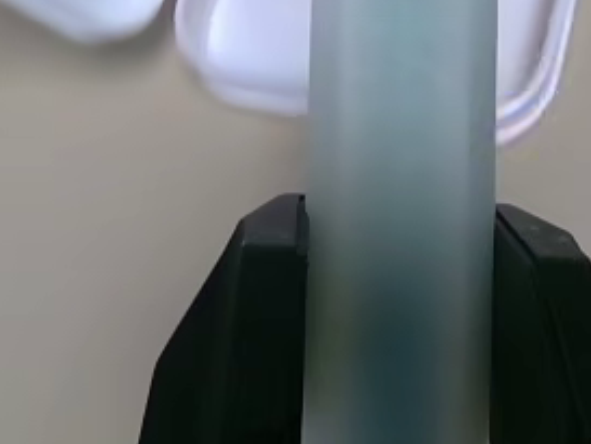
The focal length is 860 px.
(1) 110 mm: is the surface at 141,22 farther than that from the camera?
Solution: yes
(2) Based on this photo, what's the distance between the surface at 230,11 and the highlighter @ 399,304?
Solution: 115 mm
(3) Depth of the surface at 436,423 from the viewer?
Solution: 105 mm
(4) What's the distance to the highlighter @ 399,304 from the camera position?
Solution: 107 mm
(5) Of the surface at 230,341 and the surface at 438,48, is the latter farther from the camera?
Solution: yes
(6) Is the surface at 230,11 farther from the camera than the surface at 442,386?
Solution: yes
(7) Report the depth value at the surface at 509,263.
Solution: 105 mm
